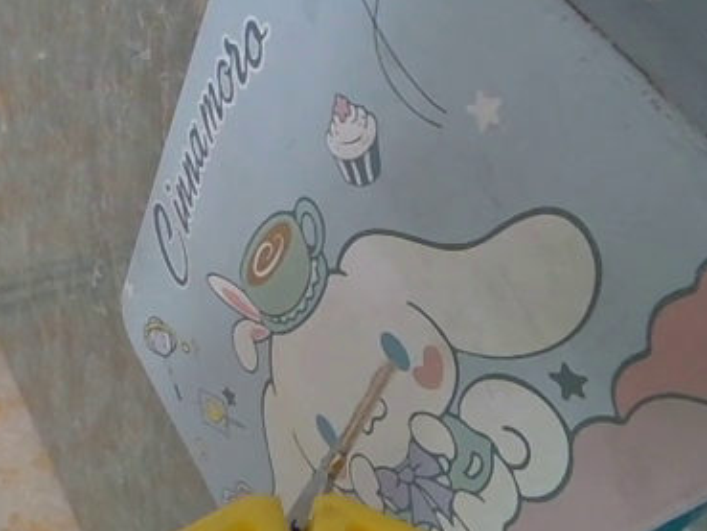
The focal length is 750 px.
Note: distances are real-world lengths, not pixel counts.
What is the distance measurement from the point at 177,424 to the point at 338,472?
8.0 cm

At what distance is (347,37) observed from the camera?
0.128m

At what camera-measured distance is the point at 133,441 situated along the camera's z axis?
19.01 inches

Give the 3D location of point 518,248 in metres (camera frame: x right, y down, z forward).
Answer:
(0.024, -0.003, 0.113)

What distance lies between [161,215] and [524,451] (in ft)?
0.386

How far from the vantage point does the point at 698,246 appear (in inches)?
3.64

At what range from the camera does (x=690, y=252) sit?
0.093 meters

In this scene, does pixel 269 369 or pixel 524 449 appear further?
pixel 269 369

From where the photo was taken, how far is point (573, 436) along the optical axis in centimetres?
11.4

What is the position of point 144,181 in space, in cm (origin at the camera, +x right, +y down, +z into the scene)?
(-10.7, -4.3, 37.7)

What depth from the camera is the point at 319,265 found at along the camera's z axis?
15.1cm

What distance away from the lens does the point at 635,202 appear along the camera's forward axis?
0.097 metres

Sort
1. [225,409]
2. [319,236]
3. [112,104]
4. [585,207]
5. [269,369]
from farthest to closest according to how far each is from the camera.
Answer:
[112,104] → [225,409] → [269,369] → [319,236] → [585,207]

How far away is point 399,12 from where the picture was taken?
0.118 m

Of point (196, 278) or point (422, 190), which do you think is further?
point (196, 278)

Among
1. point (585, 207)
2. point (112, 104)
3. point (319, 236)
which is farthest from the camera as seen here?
point (112, 104)

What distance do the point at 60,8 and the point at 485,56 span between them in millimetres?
369

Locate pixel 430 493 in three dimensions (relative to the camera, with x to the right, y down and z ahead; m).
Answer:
(0.014, 0.043, 0.143)

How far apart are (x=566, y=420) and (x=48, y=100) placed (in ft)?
1.394

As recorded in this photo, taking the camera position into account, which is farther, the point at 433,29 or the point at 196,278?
the point at 196,278

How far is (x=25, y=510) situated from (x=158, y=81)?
538mm

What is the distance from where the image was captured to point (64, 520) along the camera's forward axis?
71.7 centimetres

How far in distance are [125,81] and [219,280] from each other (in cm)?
22.3
